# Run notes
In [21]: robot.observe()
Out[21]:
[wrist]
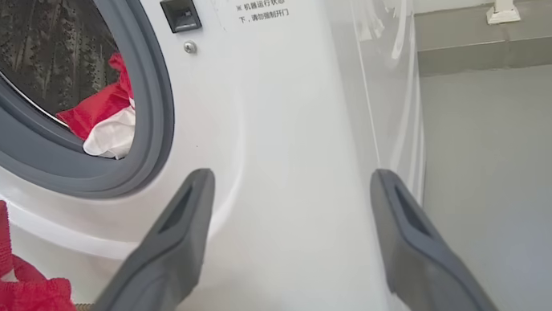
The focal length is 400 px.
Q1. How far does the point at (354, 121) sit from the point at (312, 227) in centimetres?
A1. Somewhere around 10.1 cm.

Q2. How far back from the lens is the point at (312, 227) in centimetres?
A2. 30.7 cm, roughly.

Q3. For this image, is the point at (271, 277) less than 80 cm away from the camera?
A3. yes

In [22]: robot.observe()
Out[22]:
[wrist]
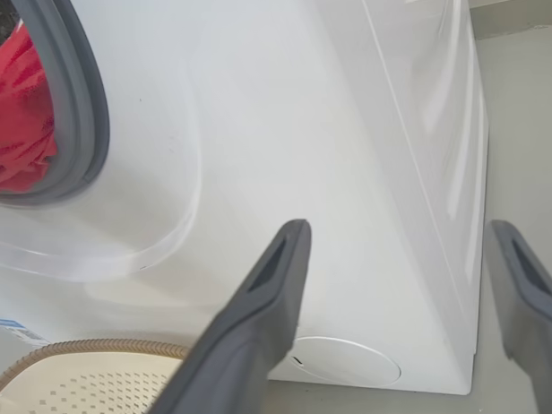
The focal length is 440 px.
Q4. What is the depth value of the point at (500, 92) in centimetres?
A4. 68.8 cm from the camera.

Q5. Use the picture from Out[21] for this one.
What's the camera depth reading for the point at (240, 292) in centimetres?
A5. That's 42.0 cm.

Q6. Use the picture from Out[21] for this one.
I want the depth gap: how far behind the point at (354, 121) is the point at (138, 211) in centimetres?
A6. Something like 17.5 cm.

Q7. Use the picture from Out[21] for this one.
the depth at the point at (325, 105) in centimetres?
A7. The point at (325, 105) sits about 22.9 cm away.

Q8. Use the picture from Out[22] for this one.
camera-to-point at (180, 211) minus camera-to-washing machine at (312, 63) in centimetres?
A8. Around 13.9 cm deeper.

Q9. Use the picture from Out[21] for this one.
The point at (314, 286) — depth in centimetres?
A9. Somewhere near 36.3 cm.

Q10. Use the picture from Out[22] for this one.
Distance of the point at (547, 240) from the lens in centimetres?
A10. Maybe 47.6 cm.

